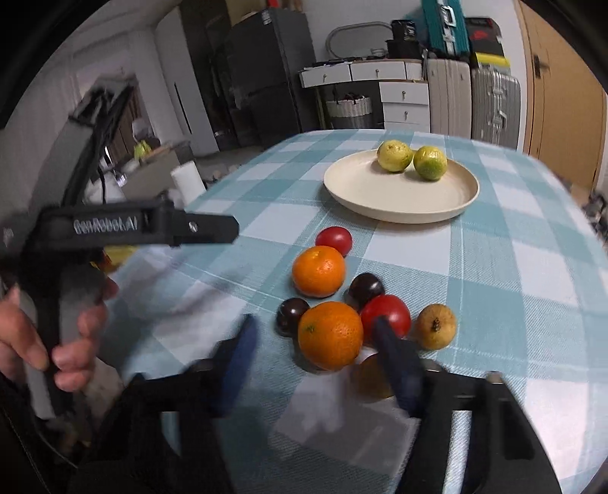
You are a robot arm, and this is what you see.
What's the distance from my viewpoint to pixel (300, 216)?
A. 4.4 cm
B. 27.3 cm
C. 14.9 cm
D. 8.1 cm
B
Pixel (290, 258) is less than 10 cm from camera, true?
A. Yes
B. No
B
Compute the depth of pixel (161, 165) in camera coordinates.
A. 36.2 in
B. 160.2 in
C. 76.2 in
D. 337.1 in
A
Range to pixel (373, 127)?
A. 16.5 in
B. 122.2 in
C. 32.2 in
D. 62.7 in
D
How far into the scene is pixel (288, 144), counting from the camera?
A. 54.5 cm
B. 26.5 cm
A
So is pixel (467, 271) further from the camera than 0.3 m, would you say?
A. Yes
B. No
B
